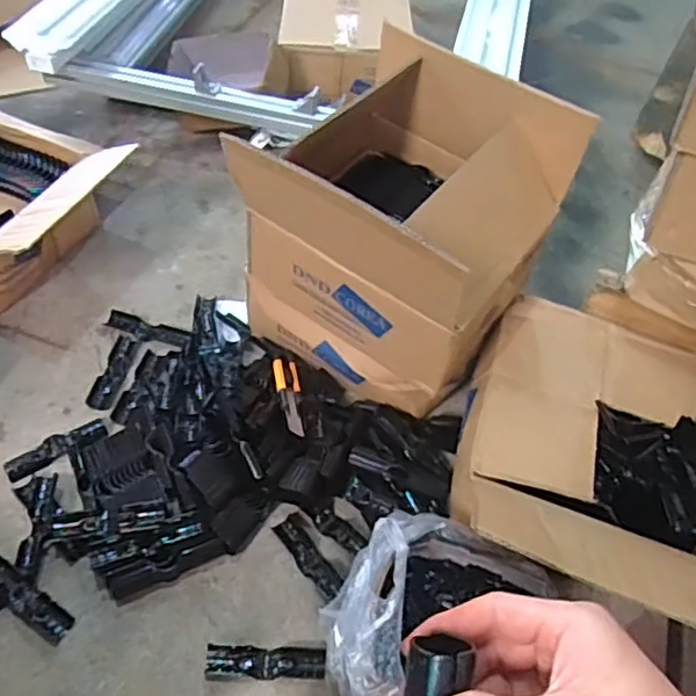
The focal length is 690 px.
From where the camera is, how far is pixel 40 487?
85.5cm

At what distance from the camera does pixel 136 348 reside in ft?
3.359

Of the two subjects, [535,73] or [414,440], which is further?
[535,73]

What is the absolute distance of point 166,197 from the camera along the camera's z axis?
49.77 inches

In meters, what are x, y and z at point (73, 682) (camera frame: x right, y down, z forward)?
(-0.292, 0.356, 0.733)

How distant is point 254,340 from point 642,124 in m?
0.844

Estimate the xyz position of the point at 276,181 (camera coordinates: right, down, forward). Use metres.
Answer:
(-0.077, -0.180, 0.745)

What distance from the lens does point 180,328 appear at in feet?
3.484

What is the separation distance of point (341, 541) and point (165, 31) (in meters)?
1.282

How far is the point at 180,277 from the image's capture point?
1137mm

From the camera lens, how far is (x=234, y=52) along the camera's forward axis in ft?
4.247

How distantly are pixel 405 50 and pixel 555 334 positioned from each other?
42.2 cm

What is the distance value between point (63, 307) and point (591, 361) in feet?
2.591

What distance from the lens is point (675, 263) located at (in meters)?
0.854

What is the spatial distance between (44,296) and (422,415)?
2.053 feet

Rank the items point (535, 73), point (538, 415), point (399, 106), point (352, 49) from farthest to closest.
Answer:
1. point (535, 73)
2. point (352, 49)
3. point (399, 106)
4. point (538, 415)

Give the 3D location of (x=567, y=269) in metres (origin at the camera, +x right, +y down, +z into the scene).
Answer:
(0.384, -0.137, 1.204)

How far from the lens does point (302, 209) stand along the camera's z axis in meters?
0.763

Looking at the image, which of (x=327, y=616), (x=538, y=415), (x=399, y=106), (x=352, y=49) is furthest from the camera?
(x=352, y=49)

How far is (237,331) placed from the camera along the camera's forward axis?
104.9 cm

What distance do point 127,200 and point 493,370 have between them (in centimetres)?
75.8

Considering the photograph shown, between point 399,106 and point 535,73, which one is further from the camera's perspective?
point 535,73

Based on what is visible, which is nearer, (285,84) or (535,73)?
(285,84)
